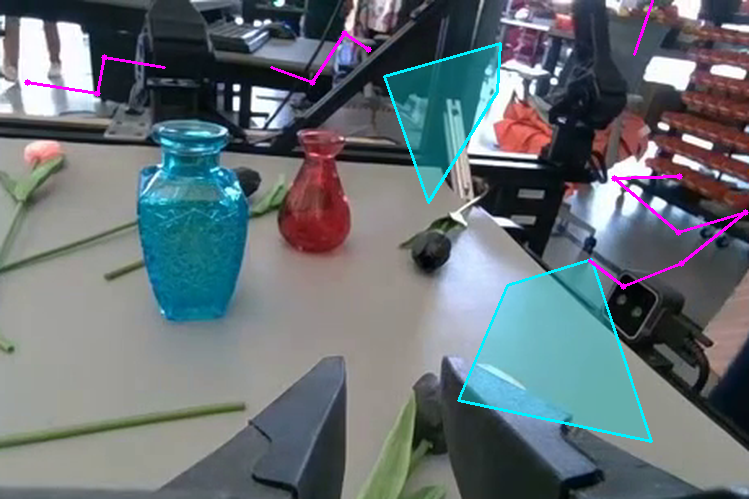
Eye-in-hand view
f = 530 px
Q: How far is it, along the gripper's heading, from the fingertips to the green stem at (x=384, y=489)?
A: About 104 mm
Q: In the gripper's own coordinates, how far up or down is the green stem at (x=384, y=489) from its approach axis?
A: Down: 112 mm
